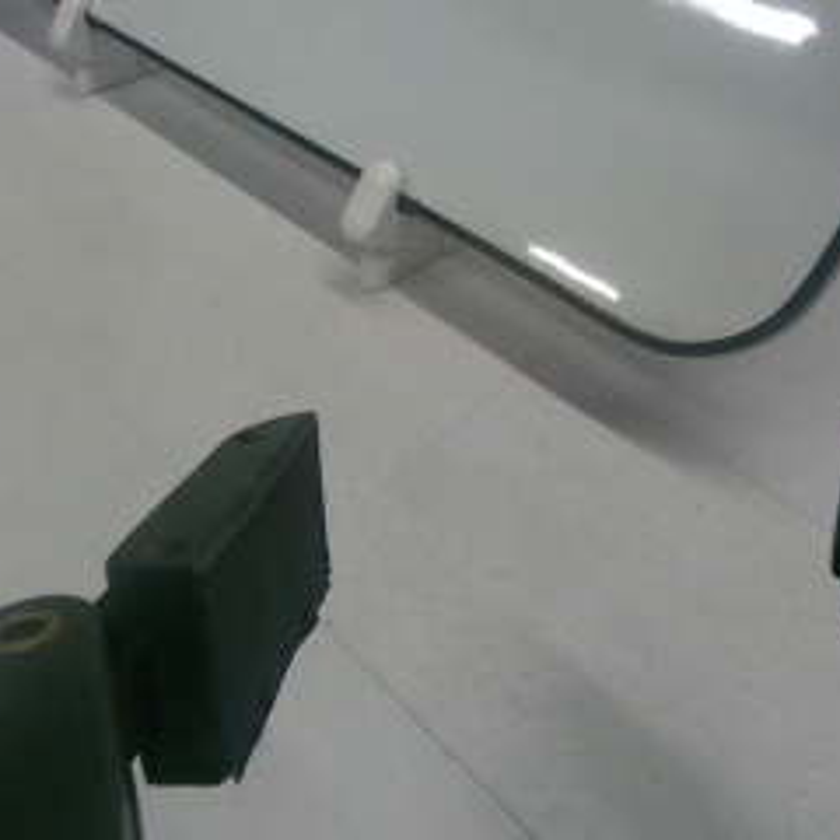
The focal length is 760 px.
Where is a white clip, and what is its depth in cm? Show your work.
Location: (404, 243)
Endpoints: (362, 178), (412, 270)
Span in the image = √((412 - 362)² + (270 - 178)²) = 105 px
Physical span ≈ 3.0 cm
Depth = focal length · physical span / span in the image = 760 · 3.0 / 105 = 21.7 cm
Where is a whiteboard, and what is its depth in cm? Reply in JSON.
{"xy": [656, 145], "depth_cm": 17.1}
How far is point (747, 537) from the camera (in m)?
0.17
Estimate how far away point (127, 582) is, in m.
0.07
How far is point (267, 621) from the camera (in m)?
0.08
